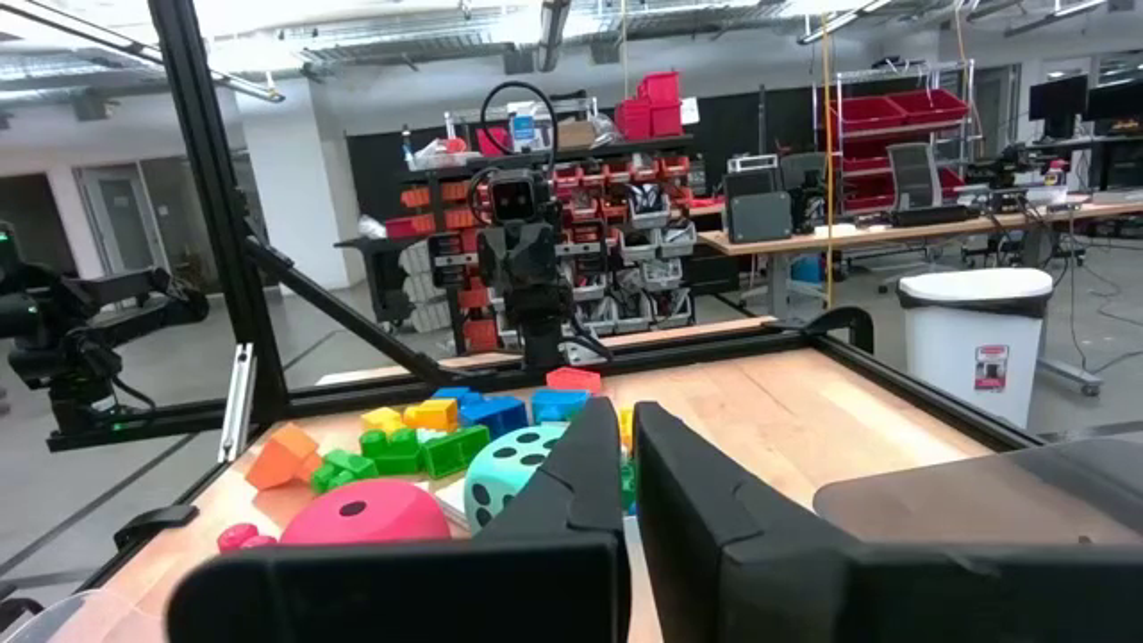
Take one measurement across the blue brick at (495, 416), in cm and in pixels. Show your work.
Physical size ~ 5.9 cm
Edge pixels: (473, 425), (525, 406)
Size in the image = sqrt((525 - 473)**2 + (425 - 406)**2) = 55 px
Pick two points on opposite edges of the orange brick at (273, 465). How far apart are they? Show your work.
Physical size ~ 7.1 cm
Edge pixels: (255, 487), (303, 431)
Size in the image = sqrt((303 - 255)**2 + (487 - 431)**2) = 74 px
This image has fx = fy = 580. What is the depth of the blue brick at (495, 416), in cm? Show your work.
Depth = focal length * physical size / size in the image = 580 * 5.9 / 55 = 62.2 cm
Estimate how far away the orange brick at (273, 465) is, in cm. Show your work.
Depth = focal length * physical size / size in the image = 580 * 7.1 / 74 = 55.6 cm
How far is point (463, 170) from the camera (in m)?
2.56
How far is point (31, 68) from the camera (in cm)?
459.4
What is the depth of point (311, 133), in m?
4.99
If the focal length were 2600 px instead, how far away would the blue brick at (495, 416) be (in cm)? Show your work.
Depth = focal length * physical size / size in the image = 2600 * 5.9 / 55 = 278.9 cm
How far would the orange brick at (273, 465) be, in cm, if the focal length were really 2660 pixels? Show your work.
Depth = focal length * physical size / size in the image = 2660 * 7.1 / 74 = 255.2 cm
